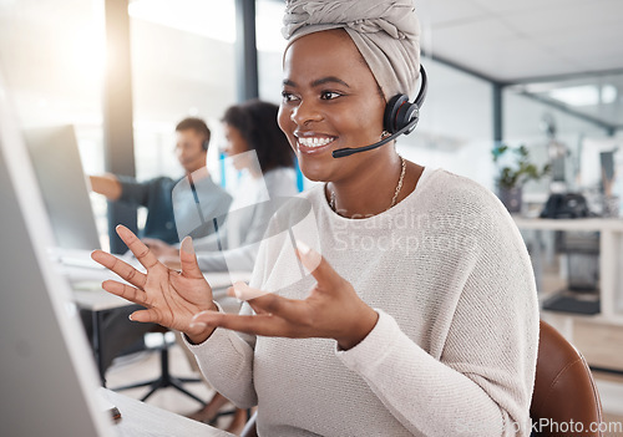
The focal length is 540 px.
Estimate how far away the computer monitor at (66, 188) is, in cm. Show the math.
Edge pixels: (47, 127), (80, 249)
Real size ~ 35.7 cm
Size in pixels = sqrt((80 - 47)**2 + (249 - 127)**2) = 126 px
Distance from the camera = focal length * real size / size in pixels = 540 * 35.7 / 126 = 153.0 cm
